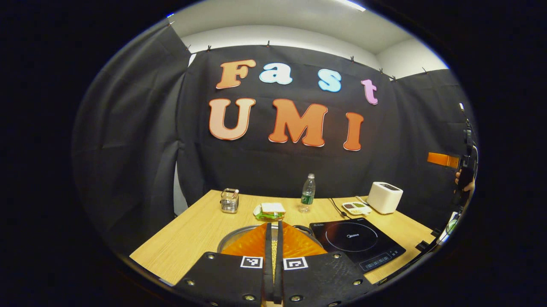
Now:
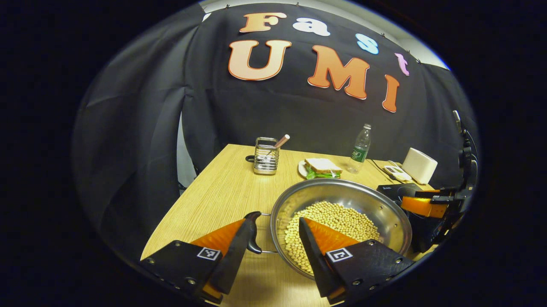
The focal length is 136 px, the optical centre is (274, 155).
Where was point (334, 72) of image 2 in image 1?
[292, 125]
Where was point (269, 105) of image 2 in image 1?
[240, 160]
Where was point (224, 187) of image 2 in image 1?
[199, 219]
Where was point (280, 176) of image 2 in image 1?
[240, 215]
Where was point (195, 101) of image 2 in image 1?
[186, 154]
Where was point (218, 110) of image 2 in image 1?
[204, 162]
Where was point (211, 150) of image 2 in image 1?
[200, 192]
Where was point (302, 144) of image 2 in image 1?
[269, 189]
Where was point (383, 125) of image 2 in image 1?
[346, 165]
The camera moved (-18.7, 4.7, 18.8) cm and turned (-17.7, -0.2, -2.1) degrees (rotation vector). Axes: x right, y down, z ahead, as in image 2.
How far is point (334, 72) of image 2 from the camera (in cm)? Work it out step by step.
Same point in image 1: (292, 125)
Lens distortion: too large to triangulate
Estimated depth ≈ 53.1 cm
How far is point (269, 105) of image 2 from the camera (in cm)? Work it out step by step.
Same point in image 1: (240, 160)
Lens distortion: too large to triangulate
Estimated depth ≈ 64.4 cm
